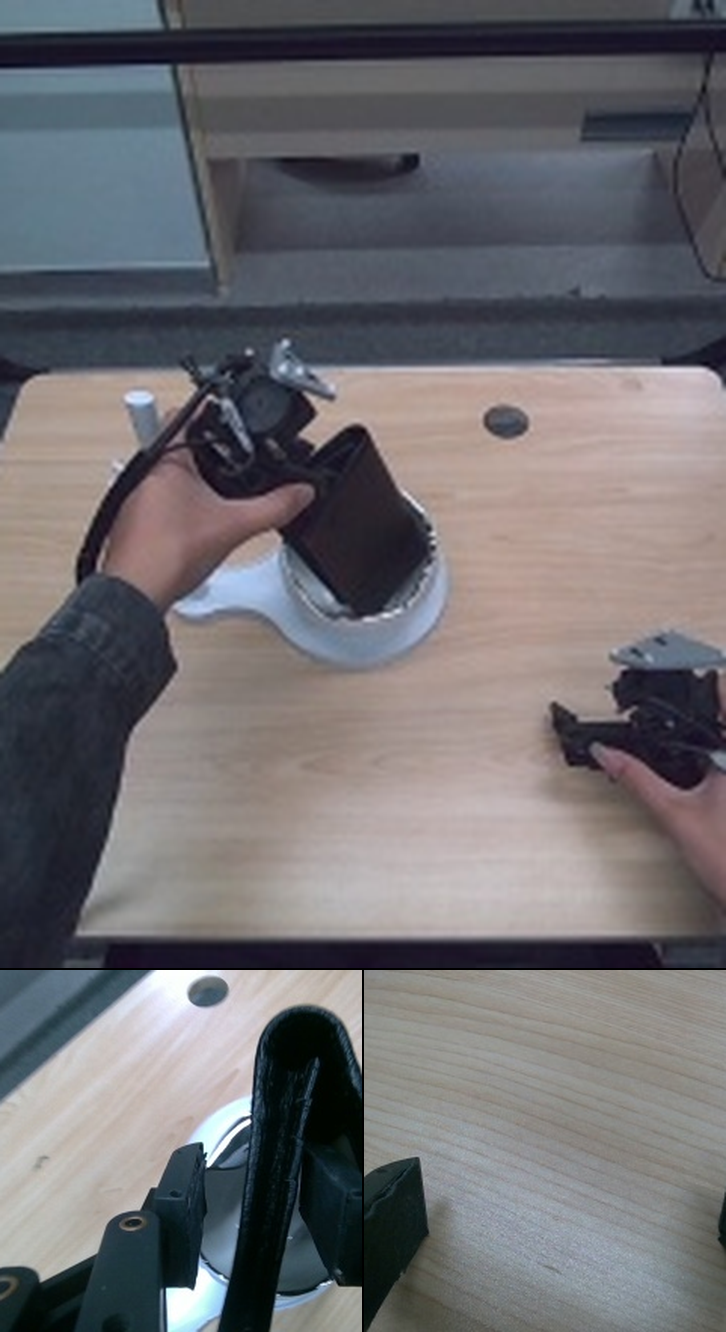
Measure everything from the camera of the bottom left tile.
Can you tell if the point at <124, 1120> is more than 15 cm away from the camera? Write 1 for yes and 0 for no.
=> 1
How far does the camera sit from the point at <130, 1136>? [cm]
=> 34.2
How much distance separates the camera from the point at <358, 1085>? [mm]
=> 80
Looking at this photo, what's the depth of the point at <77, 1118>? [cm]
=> 36.6
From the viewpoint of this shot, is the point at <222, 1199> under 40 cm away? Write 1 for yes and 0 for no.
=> 1
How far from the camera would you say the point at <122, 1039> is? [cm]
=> 39.1
